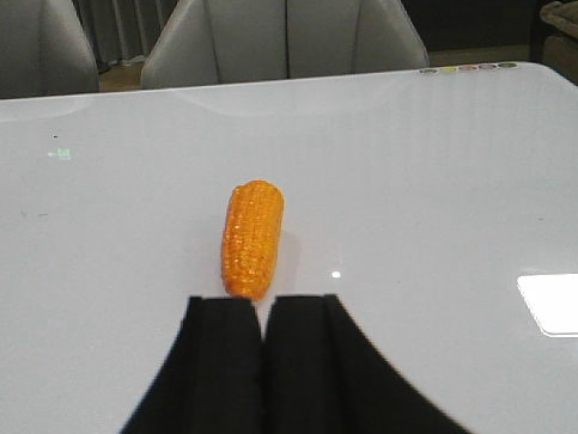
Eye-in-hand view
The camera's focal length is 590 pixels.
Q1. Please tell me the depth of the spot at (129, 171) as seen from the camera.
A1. approx. 633 millimeters

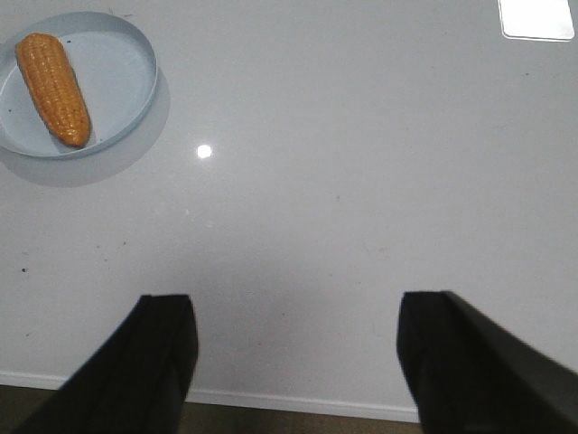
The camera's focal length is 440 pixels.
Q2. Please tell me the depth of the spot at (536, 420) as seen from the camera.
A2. approx. 68 millimeters

